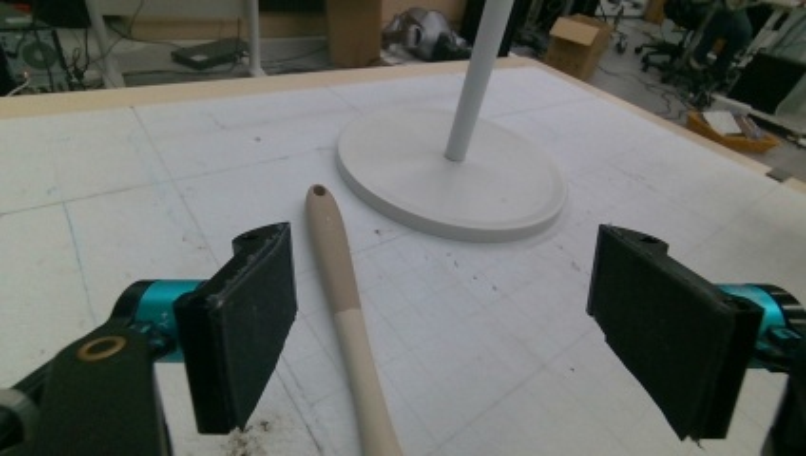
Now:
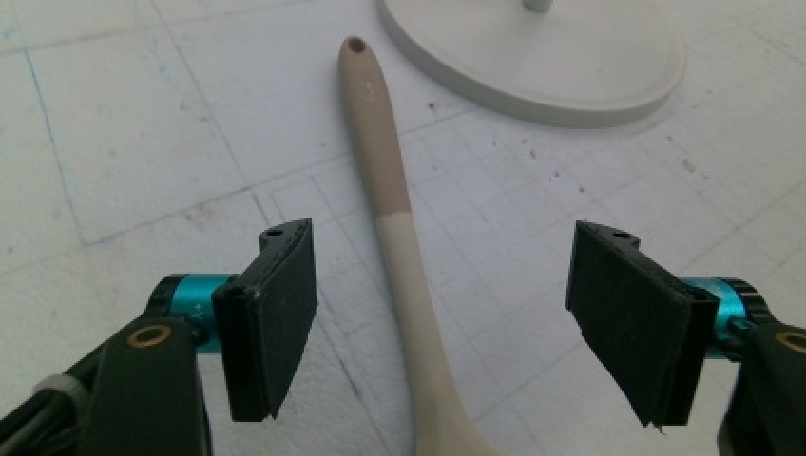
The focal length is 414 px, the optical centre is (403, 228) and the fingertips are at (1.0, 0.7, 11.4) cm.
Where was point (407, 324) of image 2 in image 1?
[359, 393]
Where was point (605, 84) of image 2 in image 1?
[508, 210]
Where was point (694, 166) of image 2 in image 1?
[580, 266]
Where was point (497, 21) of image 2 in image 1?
[425, 169]
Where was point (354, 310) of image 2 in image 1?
[317, 386]
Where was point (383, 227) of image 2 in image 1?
[339, 320]
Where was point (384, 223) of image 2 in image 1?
[341, 317]
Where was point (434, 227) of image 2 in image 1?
[379, 320]
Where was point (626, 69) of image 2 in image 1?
[523, 199]
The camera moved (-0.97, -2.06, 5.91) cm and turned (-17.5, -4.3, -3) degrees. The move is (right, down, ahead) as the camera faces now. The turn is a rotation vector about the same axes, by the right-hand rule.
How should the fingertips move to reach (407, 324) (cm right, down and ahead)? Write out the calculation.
Same point in image 1: (359, 393)
Lens distortion: small
With the camera's turn undone = (359, 393) rotated by (17.5, 4.3, 3) degrees = (388, 257)
Parallax in y = 257 - 324 = -67 px
Pixels from centre = 257 - 228 = 29 px
Depth = (focal length * move down - pixels from centre * move ahead) / parallax = (414 * (-2.06) - 29 * 5.91) / (-67) = (-852.84 - 171.39) / (-67) = -1024.23 / (-67) = 15.3 cm
Right of the camera = (x - centre x) * depth / focal length = (407 - 403) * 15.3 / 414 = 0.1 cm
Down from the camera = (y - centre y) * depth / focal length = (324 - 228) * 15.3 / 414 = 3.5 cm
Offset = (right, down, depth) - fingertips = (0.1, 3.5, 15.3) - (1.0, 0.7, 11.4) = (-0.9, 2.8, 3.9) cm
Would the fingertips close on that exact spot? no
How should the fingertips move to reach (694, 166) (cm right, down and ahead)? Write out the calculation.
Same point in image 1: (580, 266)
Lens distortion: small
With the camera's turn undone = (580, 266) rotated by (17.5, 4.3, 3) degrees = (622, 148)
Parallax in x = 622 - 694 = -72 px
Pixels from centre = 622 - 403 = 219 px
Depth = (focal length * move right - pixels from centre * move ahead) / parallax = (414 * (-0.97) - 219 * 5.91) / (-72) = (-401.58 - 1294.29) / (-72) = -1695.87 / (-72) = 23.6 cm
Right of the camera ~ 16.8 cm
Down from the camera ~ -3.6 cm
Offset = (right, down, depth) - fingertips = (16.8, -3.6, 23.6) - (1.0, 0.7, 11.4) = (15.8, -4.3, 12.2) cm
Would the fingertips close on that exact spot? no
